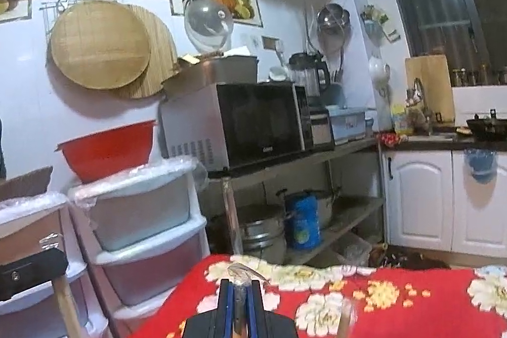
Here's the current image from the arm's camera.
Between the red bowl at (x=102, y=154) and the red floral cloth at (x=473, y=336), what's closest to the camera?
The red floral cloth.
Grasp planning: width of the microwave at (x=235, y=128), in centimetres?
26.2 centimetres.
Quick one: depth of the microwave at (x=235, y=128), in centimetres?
90.3 centimetres.
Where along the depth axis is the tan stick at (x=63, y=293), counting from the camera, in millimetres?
164 millimetres.
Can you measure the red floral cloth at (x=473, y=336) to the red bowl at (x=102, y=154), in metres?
0.853 metres.
